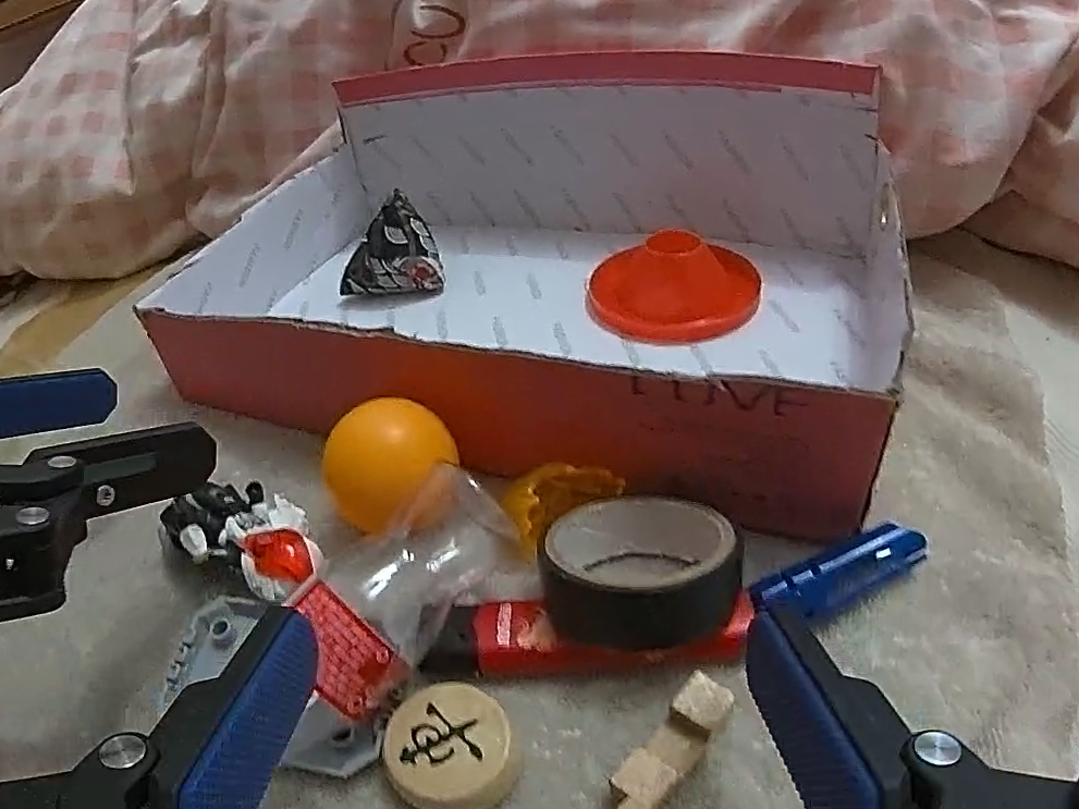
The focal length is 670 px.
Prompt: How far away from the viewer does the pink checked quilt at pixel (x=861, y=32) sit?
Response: around 23.2 centimeters

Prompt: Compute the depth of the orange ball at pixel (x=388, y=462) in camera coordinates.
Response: around 17.3 centimeters

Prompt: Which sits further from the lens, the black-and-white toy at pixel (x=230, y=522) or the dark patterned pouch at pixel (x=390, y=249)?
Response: the dark patterned pouch

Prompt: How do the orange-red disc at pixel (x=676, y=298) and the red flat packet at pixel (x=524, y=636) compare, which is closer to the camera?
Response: the red flat packet

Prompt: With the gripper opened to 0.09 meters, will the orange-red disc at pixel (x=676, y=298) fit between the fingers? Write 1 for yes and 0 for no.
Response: 1

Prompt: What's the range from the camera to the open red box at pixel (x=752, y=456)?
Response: around 16.2 centimeters

